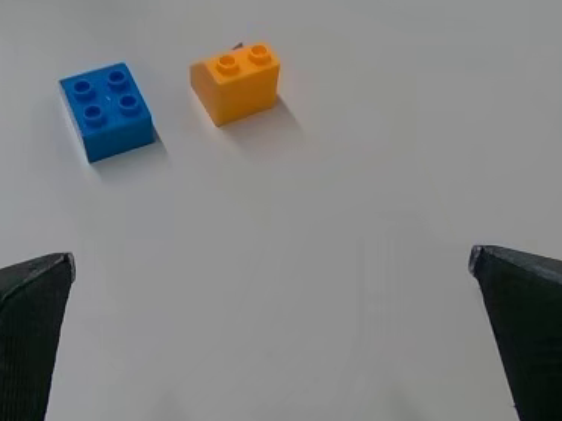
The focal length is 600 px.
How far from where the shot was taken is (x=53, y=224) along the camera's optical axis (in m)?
0.232

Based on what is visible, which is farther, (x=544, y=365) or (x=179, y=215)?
(x=179, y=215)

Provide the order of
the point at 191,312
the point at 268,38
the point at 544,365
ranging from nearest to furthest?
the point at 544,365 < the point at 191,312 < the point at 268,38

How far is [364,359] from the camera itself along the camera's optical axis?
0.217m

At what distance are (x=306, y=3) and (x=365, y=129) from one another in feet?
0.284

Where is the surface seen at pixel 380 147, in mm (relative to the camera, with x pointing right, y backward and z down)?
(44, -273, -28)

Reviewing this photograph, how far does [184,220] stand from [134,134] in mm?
44

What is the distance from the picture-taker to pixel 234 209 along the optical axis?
24.7 cm

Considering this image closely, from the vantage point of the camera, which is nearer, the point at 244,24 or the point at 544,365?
the point at 544,365

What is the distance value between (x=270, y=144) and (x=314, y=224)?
0.044 metres

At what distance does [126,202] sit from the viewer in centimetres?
24.2

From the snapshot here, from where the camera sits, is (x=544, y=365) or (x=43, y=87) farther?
(x=43, y=87)

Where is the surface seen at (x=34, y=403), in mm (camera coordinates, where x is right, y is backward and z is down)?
(-34, -77, 26)

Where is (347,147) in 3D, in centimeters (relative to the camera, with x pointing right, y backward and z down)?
(2.9, -27.1, -2.8)

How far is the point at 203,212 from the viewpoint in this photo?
0.244m

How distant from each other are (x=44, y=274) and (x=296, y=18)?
0.831 feet

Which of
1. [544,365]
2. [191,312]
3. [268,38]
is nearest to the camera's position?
[544,365]

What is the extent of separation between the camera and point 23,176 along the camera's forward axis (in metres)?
0.242

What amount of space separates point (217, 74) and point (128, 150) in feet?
0.167

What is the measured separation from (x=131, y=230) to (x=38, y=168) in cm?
5.1

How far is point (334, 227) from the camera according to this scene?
248mm

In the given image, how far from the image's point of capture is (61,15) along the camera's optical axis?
0.966 ft

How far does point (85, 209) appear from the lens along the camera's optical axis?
238 mm
